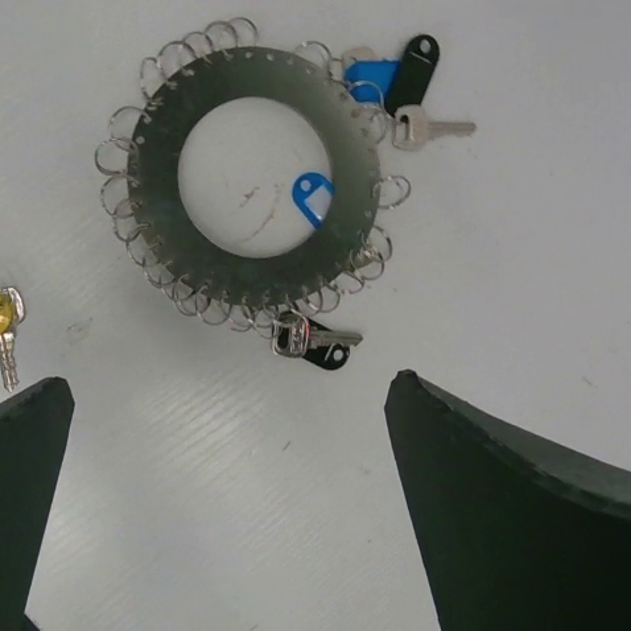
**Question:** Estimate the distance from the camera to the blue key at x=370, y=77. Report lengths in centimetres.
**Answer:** 31.8 cm.

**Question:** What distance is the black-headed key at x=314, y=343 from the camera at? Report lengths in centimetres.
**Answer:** 32.3 cm.

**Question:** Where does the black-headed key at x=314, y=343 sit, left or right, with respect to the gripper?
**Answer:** Right.

